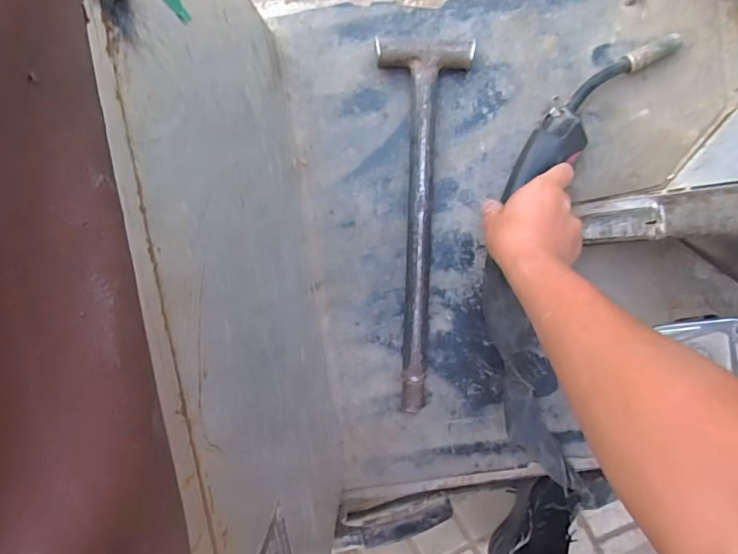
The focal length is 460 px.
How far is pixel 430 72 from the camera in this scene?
459 millimetres

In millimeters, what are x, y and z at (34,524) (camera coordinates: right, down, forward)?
(-82, 60, 112)

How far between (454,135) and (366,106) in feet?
0.33

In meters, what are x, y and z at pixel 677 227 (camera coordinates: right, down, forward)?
(0.267, -0.043, 0.397)

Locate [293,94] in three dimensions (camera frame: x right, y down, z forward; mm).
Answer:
(-80, -193, 486)

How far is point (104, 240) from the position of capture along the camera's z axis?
138 millimetres

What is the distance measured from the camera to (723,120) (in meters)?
0.47

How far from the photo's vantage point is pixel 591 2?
467mm

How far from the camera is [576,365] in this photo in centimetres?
29.2

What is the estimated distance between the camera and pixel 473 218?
49.8 centimetres

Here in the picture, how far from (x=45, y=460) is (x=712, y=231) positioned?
1.452 feet

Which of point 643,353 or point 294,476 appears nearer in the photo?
point 643,353

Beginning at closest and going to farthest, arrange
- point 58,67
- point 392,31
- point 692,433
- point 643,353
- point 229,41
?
1. point 58,67
2. point 692,433
3. point 643,353
4. point 229,41
5. point 392,31

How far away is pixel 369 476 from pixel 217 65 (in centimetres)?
44.9

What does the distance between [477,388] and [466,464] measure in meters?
0.09

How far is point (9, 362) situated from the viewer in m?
0.11

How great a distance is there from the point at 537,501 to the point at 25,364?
0.82m

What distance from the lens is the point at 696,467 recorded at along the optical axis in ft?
0.70

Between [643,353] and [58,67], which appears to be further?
[643,353]

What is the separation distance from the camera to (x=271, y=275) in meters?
0.34

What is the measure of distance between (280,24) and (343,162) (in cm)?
15.6

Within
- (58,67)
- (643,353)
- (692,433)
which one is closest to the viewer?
(58,67)

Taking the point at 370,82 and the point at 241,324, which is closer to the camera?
the point at 241,324
